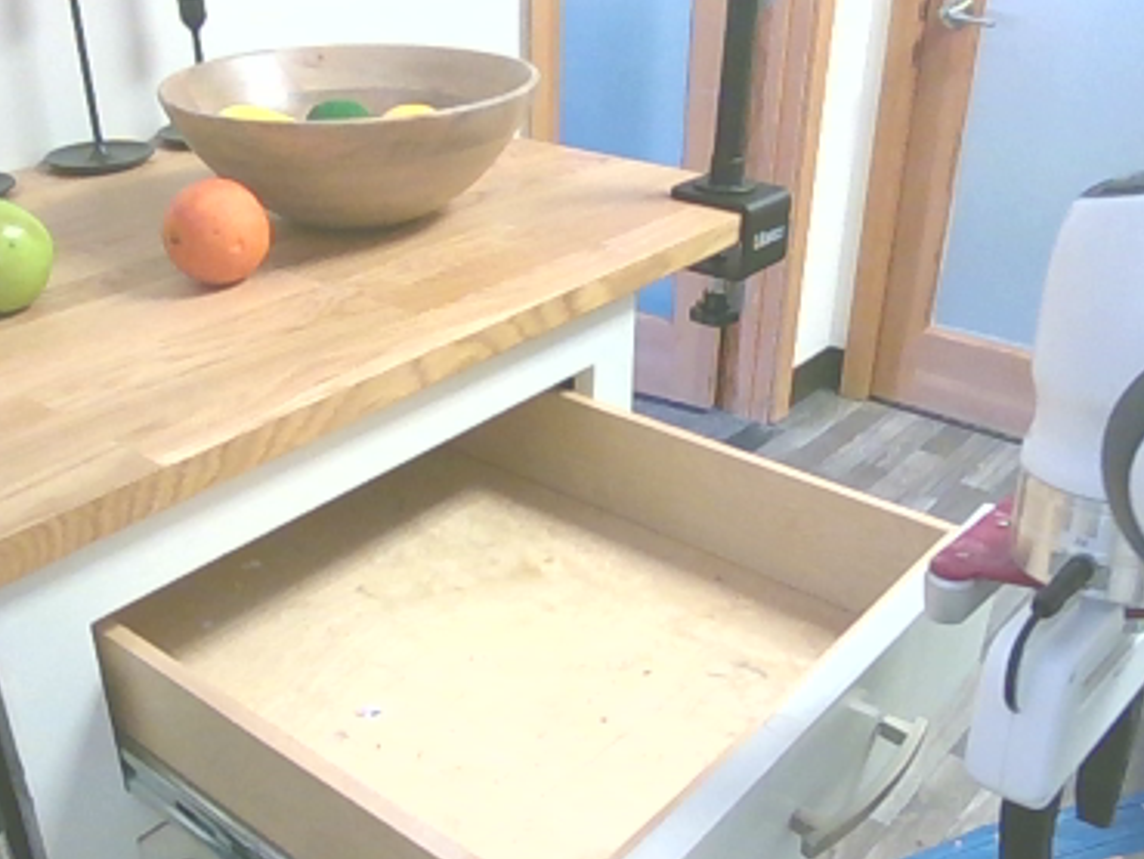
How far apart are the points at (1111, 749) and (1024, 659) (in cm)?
18.5
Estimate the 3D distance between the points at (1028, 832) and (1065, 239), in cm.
26.9
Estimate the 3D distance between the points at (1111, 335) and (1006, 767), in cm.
18.2
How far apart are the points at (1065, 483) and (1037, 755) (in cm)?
11.4
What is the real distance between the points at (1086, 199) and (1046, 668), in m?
0.190
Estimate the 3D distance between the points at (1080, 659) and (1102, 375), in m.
0.115
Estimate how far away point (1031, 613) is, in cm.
48.7
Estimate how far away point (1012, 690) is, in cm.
48.8
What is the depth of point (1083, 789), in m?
0.636
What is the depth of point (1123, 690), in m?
0.550
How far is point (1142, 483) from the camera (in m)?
0.398
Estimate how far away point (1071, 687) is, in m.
0.486
